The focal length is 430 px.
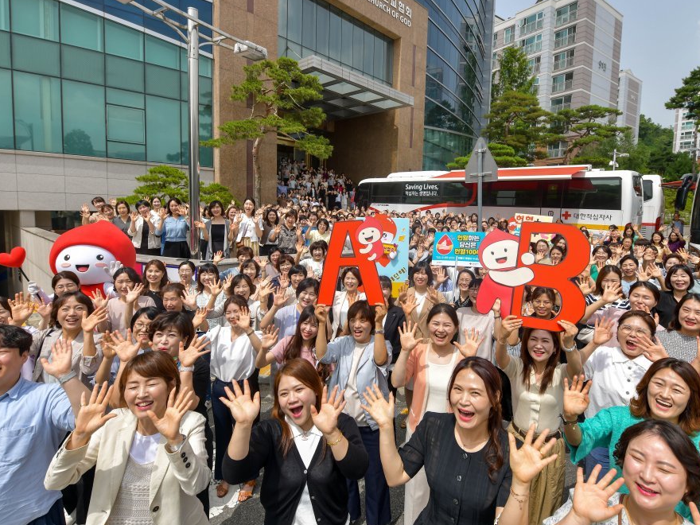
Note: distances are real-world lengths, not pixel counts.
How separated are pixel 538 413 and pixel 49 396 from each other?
9.65 feet

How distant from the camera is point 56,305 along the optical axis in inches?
150

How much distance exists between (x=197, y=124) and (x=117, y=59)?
1092 cm

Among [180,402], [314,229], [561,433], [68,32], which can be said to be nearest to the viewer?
[180,402]

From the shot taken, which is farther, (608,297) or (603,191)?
(603,191)

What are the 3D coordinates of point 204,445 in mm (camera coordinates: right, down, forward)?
(-777, 976, 2392)

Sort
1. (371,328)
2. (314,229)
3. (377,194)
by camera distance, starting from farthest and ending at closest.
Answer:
1. (377,194)
2. (314,229)
3. (371,328)

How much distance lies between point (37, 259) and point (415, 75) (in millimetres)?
23270

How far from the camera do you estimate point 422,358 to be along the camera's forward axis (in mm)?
3239

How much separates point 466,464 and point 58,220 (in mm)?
18967

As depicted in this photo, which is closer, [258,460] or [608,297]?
[258,460]

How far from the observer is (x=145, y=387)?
7.54 feet

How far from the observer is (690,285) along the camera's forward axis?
461 centimetres

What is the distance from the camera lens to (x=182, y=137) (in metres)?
18.0

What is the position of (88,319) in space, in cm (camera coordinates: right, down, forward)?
(-202, 43, 347)

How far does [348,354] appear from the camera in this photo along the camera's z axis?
11.7 feet

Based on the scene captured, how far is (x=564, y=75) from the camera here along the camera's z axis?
49598 millimetres

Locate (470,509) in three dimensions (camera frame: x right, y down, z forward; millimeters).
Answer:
(567, 1149, 2027)

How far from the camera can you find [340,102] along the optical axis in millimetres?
24656

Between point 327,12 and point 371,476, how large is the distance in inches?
950

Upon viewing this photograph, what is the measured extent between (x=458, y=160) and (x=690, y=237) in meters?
19.3

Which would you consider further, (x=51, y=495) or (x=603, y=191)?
(x=603, y=191)

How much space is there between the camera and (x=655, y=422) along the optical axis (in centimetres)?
169
